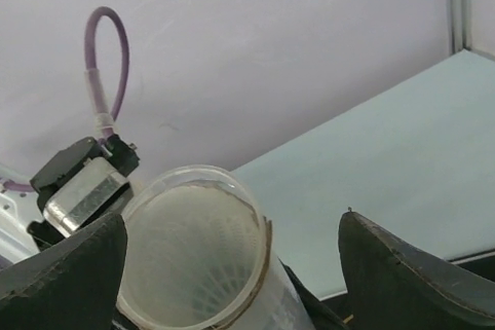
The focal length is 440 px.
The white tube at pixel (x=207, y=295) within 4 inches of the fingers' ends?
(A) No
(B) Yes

B

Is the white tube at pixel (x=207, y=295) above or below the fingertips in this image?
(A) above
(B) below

B

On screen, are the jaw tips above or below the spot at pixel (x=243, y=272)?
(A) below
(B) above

B

